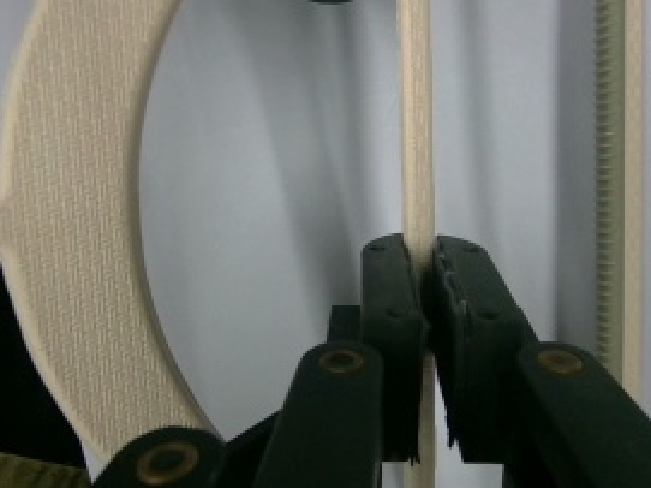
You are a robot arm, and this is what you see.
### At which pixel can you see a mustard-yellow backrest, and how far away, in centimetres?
Not in this picture

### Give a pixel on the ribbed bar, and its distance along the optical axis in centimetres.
column 618, row 150, 10.7 cm

